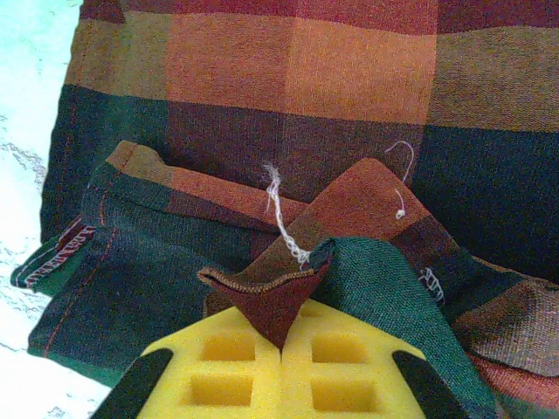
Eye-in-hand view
Am I right that the spot at pixel [492, 92] is closer to the camera than the spot at pixel [230, 312], or not? no
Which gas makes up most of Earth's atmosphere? nitrogen
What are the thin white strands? loose threads
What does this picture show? A yellow gripper with black sides is at a rumpled checked cloth in dark green, orange, red and brown, with loose white threads on it, lying on a pale surface.
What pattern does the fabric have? plaid, or large checks
The hem @ [279, 305] is how far from the camera (cm)? Roughly is fine. 7 centimeters
distance camera the spot at pixel [406, 274]
I need it in cm. Roughly is fine. 9 centimeters
